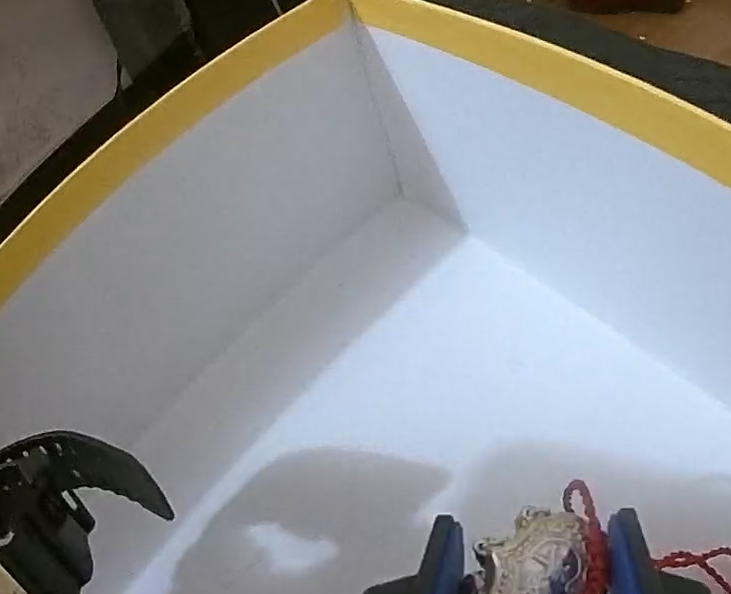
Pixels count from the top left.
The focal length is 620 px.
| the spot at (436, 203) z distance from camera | 25.1 cm. |
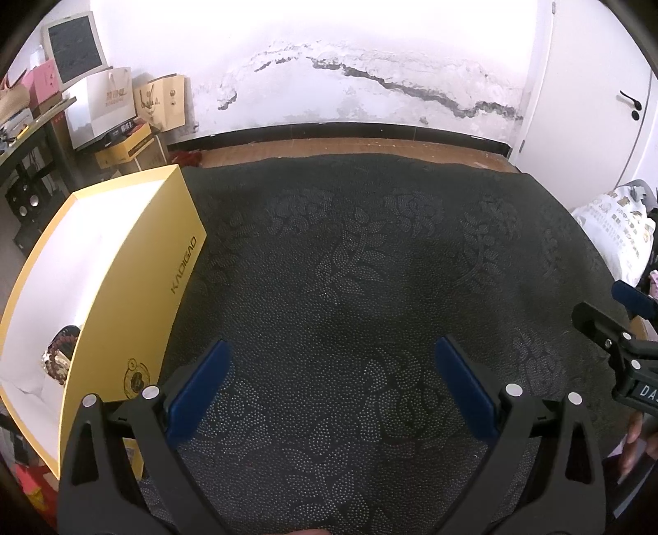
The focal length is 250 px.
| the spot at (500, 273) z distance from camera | 27.1 cm. |
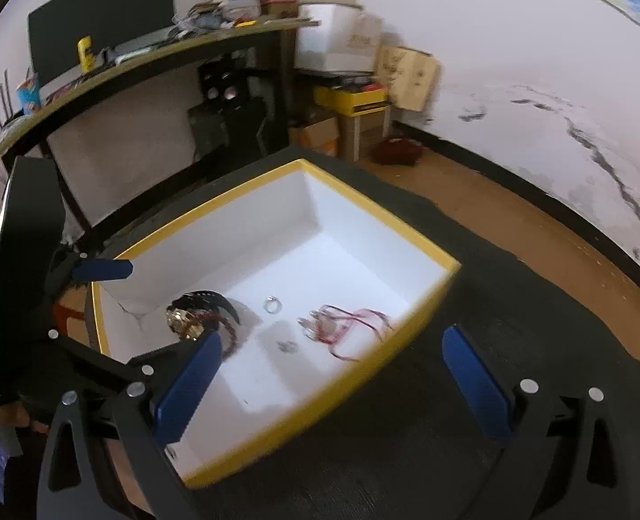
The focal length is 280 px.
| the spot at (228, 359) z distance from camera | 28.4 cm. |
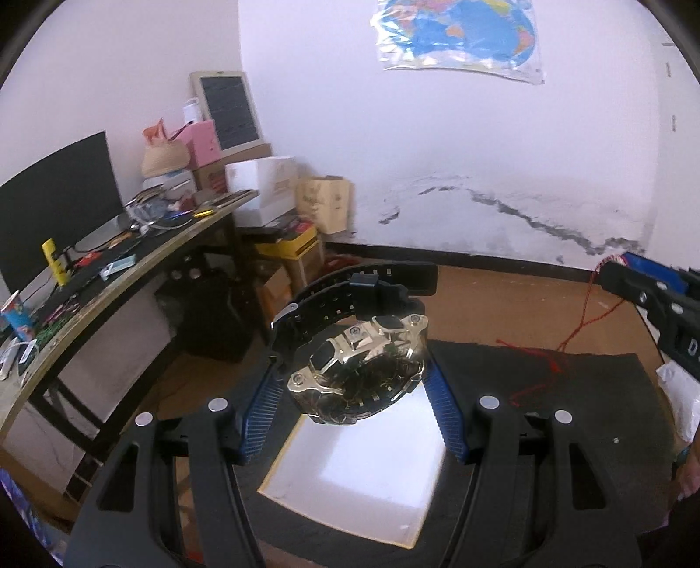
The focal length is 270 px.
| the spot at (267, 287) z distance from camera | 126.4 cm. |
